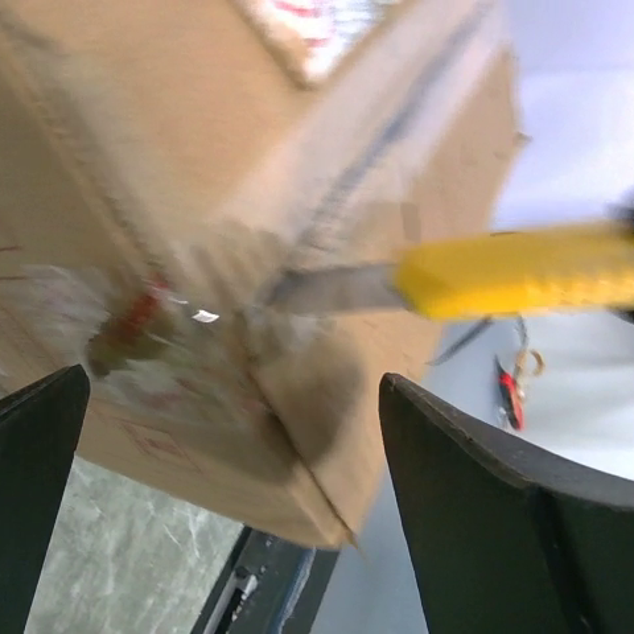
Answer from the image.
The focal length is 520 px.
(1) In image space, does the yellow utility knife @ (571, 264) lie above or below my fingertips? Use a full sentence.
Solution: The yellow utility knife @ (571, 264) appears above the fingertips in the photo.
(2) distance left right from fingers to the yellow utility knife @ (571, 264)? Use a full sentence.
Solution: The horizontal offset in the image from the tool tip to the yellow utility knife is 6.5 cm right.
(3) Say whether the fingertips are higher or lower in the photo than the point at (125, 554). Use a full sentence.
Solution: The fingertips are higher in the photo.
